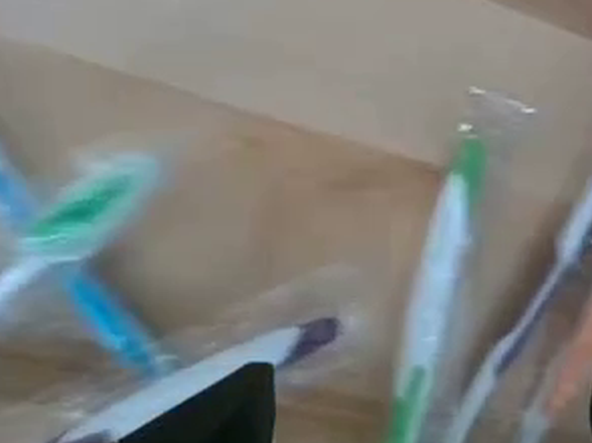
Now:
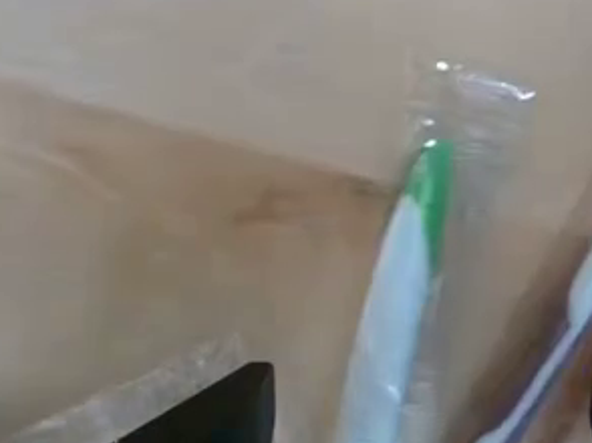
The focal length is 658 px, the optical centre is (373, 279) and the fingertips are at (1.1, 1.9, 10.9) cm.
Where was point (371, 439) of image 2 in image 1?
[429, 334]
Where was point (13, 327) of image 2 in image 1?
[208, 247]
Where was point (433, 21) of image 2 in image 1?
[469, 63]
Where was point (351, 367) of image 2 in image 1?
[416, 286]
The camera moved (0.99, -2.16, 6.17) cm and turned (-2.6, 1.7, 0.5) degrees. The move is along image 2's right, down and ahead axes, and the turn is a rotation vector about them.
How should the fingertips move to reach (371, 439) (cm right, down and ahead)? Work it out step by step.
Match in image 1: (429, 334)
Lens distortion: small
Without the rotation = (429, 334) rotated by (2.6, -1.7, -0.5) degrees = (410, 304)
Parallax in y = 304 - 439 = -135 px
Pixels from centre = 304 - 279 = 25 px
Depth = (focal length · move down - pixels from centre · move ahead) / parallax = (658 · (-2.16) - 25 · 6.17) / (-135) = (-1421.28 - 154.25) / (-135) = -1575.53 / (-135) = 11.7 cm
Right of the camera = (x - centre x) · depth / focal length = (371 - 373) · 11.7 / 658 = 0.0 cm
Down from the camera = (y - centre y) · depth / focal length = (439 - 279) · 11.7 / 658 = 2.8 cm
Offset = (right, down, depth) - fingertips = (0.0, 2.8, 11.7) - (1.1, 1.9, 10.9) = (-1.1, 0.9, 0.8) cm
Would closing now pinch that exact spot? maybe
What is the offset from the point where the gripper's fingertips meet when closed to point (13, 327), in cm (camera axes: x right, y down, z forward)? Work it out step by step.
Match in image 1: (208, 247)
Lens distortion: small
Without the rotation = (208, 247) rotated by (2.6, -1.7, -0.5) degrees = (186, 218)
Parallax in x = 186 - 13 = 173 px
Pixels from centre = 186 - 373 = -187 px
Depth = (focal length · move right - pixels from centre · move ahead) / parallax = (658 · 0.99 - (-187) · 6.17) / 173 = (651.42 - (-1153.79)) / 173 = 1805.21 / 173 = 10.4 cm
Right of the camera = (x - centre x) · depth / focal length = (13 - 373) · 10.4 / 658 = -5.7 cm
Down from the camera = (y - centre y) · depth / focal length = (327 - 279) · 10.4 / 658 = 0.8 cm
Offset = (right, down, depth) - fingertips = (-5.7, 0.8, 10.4) - (1.1, 1.9, 10.9) = (-6.8, -1.1, -0.5) cm
Would closing now pinch that exact spot? no
